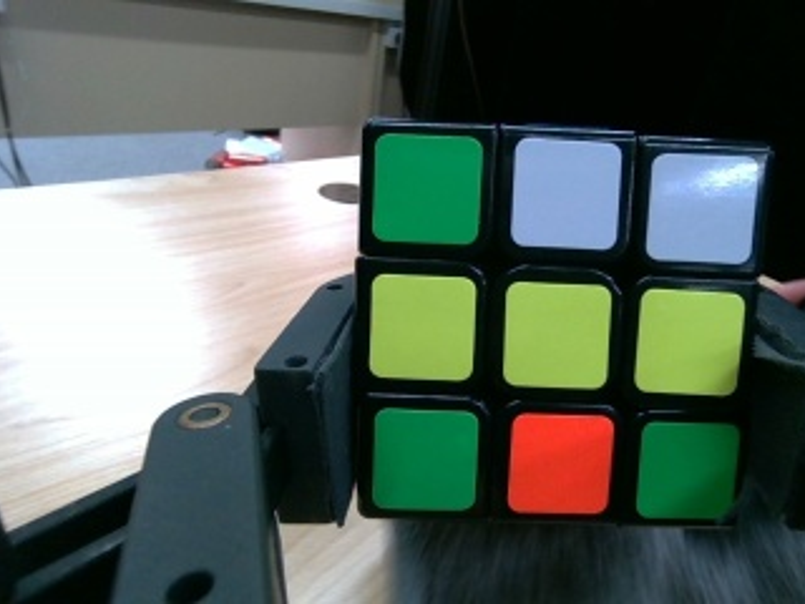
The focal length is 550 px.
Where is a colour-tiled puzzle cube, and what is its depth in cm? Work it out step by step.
Location: (559, 260)
Endpoints: (355, 316), (749, 334)
Apparent span = sqrt((749 - 355)**2 + (334 - 316)**2) = 394 px
Real span ~ 6.1 cm
Depth = focal length * real span / apparent span = 550 * 6.1 / 394 = 8.5 cm
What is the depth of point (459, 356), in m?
0.09
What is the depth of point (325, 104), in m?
1.78
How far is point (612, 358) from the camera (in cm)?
8.4
